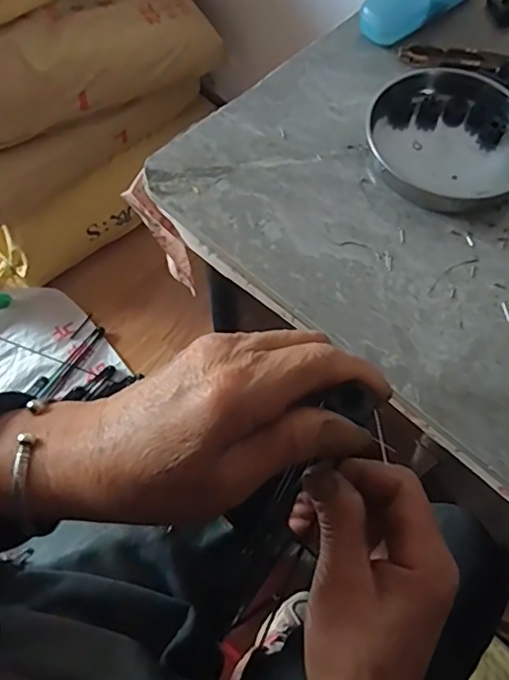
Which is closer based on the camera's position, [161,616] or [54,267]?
[161,616]

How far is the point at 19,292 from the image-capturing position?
133.4cm

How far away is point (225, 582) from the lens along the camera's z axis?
1.681 feet

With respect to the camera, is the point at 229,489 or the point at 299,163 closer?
the point at 229,489

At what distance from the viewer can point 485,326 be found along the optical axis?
1.344ft

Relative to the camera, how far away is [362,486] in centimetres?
26.6

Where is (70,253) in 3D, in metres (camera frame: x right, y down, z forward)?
(-0.425, -0.201, 1.339)

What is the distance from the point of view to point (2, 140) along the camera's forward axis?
108.0 cm

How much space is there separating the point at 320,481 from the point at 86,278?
1.209 m

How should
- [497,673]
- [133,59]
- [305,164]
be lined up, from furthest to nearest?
[133,59] > [497,673] > [305,164]

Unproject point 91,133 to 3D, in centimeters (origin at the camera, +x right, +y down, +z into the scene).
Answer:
(-32.9, -41.8, 116.2)

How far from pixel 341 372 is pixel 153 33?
3.668 ft

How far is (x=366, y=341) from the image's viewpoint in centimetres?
40.3

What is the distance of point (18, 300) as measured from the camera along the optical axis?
134.3cm

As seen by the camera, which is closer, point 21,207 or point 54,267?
point 21,207

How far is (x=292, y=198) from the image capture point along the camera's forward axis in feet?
1.515

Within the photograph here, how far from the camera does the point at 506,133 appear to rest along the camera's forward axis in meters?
0.495

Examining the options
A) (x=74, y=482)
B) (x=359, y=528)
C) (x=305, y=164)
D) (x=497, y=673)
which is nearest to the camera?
(x=74, y=482)

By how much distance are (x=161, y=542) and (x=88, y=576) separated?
6.6 centimetres

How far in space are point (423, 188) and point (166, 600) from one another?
41.2 cm

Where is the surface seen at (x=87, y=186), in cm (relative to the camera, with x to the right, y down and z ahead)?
(-36.1, -33.4, 124.7)

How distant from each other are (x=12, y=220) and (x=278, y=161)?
2.878ft

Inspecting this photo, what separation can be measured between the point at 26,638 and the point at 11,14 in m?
0.965
